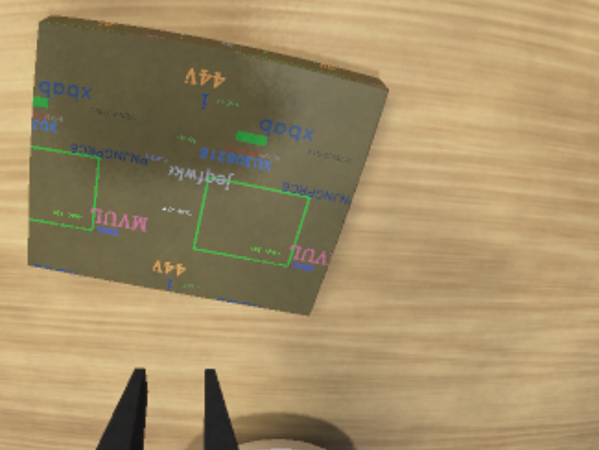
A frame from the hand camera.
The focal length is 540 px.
Seen from the camera, of the box seen at <192, 163> and point <548, 270> the further one is point <548, 270>.
Seen from the camera, point <480, 423> lies at a depth of 40 cm.
From the lens, point <362, 183> is about 29 cm away.
